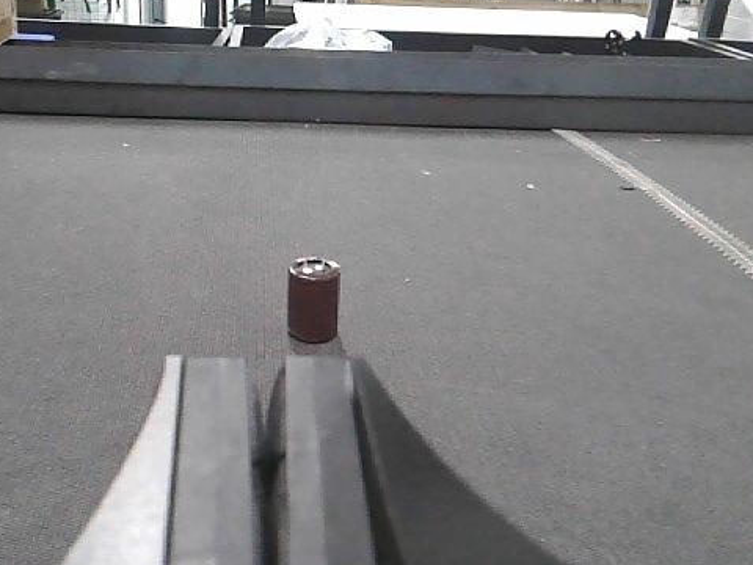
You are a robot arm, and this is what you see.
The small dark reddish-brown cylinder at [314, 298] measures 3.1 cm across.
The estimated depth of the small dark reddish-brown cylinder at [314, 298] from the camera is 46.5 cm.
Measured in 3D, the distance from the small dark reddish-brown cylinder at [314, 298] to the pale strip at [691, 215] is 39.5 cm.
